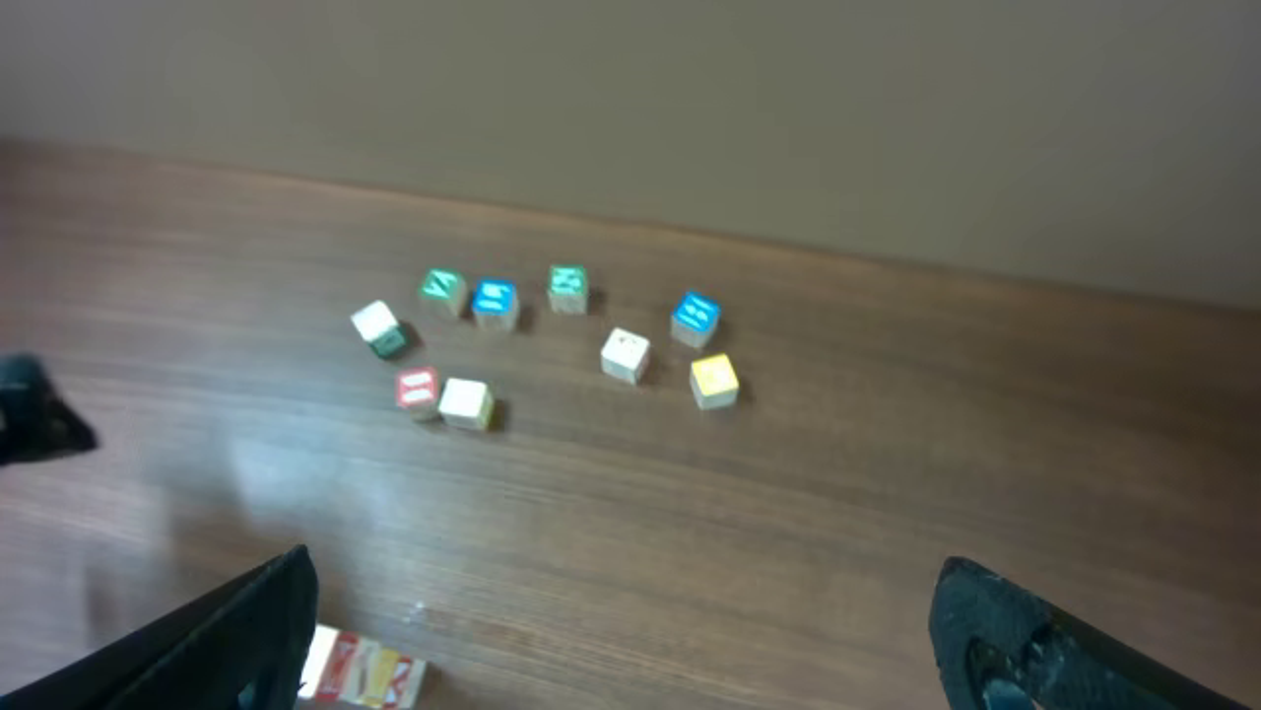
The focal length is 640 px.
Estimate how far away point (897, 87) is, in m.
0.45
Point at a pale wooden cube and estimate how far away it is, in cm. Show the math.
Pixel: (465, 405)
Edges: (440, 400), (493, 407)
Apparent span = √((493 - 440)² + (407 - 400)²) = 53 px
Real span ≈ 4.1 cm
Depth = focal length × real span / apparent span = 640 × 4.1 / 53 = 49.5 cm
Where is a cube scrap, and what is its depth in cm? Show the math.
Pixel: (716, 385)
Edges: (708, 357), (720, 407)
Apparent span = √((720 - 708)² + (407 - 357)²) = 51 px
Real span ≈ 4.1 cm
Depth = focal length × real span / apparent span = 640 × 4.1 / 51 = 51.5 cm
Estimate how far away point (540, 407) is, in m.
0.53
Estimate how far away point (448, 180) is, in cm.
63.3
